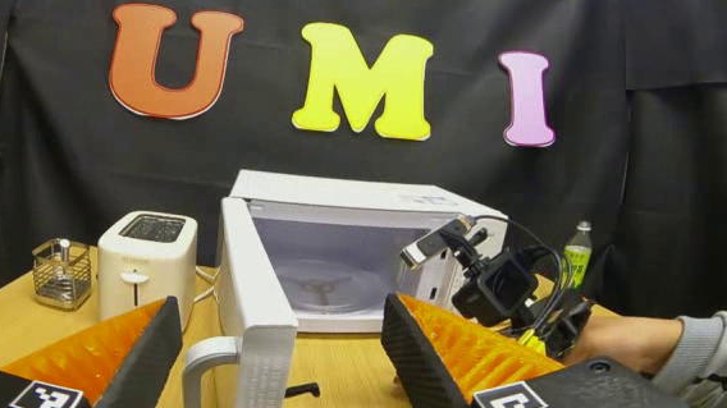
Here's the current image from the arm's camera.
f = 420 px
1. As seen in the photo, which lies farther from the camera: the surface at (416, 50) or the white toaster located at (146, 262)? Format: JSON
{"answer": "surface at (416, 50)"}
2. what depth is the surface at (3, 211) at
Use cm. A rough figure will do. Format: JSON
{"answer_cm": 66}
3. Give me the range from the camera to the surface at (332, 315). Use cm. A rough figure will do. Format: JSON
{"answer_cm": 59}
